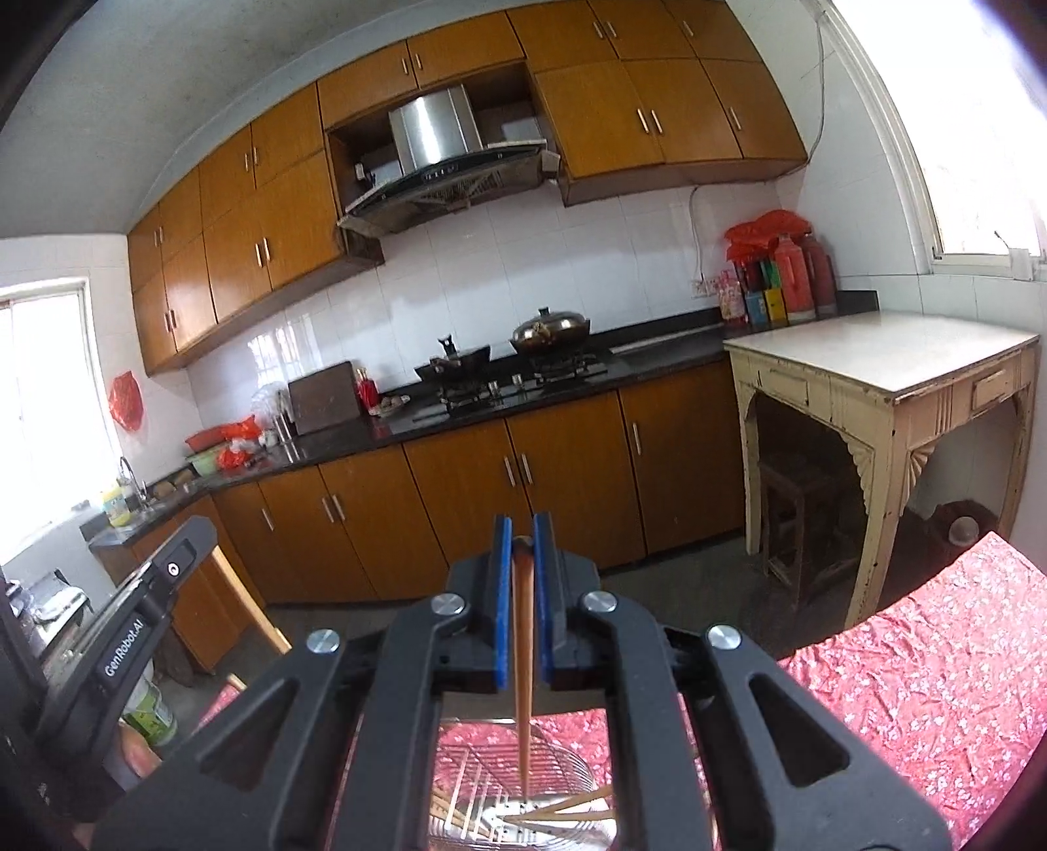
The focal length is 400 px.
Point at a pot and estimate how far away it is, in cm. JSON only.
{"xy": [565, 329], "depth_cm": 142.3}
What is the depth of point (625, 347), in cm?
172.6
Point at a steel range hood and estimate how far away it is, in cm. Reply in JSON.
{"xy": [449, 169], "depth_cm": 121.2}
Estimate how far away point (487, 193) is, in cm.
151.6
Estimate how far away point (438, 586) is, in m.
1.533
